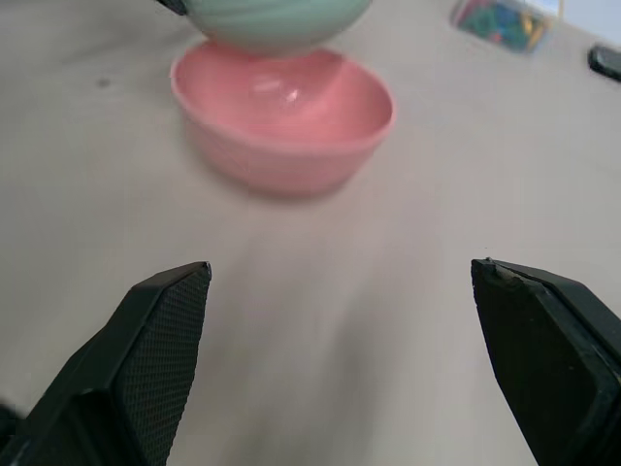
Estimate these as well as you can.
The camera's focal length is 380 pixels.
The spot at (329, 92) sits 30.1 cm from the camera.
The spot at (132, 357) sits 6.1 cm from the camera.
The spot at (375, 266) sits 23.9 cm from the camera.
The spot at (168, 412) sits 7.2 cm from the camera.
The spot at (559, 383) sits 6.4 cm from the camera.
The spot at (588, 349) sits 6.0 cm from the camera.
